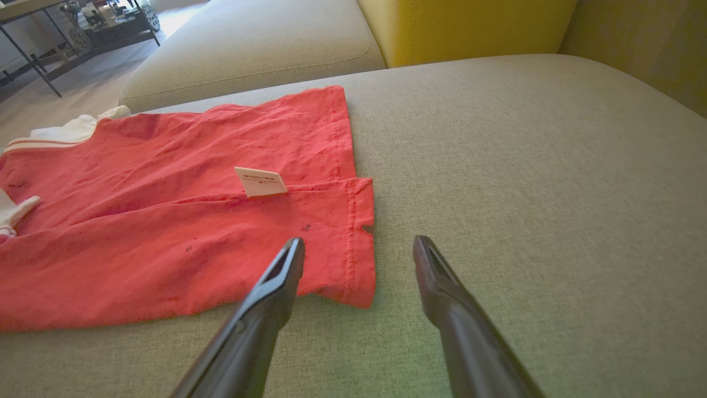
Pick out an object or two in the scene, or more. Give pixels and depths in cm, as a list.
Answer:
- white label [260, 181]: 18.2 cm
- yellow cushion [470, 28]: 44.8 cm

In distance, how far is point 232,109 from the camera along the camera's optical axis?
271 mm

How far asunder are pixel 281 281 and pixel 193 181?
0.17 meters

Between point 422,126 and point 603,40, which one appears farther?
point 603,40

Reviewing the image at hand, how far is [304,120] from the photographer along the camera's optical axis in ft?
0.82

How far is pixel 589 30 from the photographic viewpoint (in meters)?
0.45

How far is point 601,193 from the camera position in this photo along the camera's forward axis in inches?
7.19

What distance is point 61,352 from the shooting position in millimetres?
156

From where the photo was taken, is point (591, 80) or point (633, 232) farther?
point (591, 80)

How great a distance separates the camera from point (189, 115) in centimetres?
26.9

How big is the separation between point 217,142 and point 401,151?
0.16 metres

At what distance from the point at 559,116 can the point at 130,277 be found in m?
0.35

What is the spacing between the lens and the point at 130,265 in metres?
0.17

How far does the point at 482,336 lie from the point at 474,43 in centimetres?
55.2

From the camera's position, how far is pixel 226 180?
20.9 cm

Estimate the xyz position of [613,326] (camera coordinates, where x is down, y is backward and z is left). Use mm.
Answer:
(55, -137, -136)

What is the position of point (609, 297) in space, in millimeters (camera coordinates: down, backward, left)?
(42, -145, -140)

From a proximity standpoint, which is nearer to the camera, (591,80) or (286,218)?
(286,218)
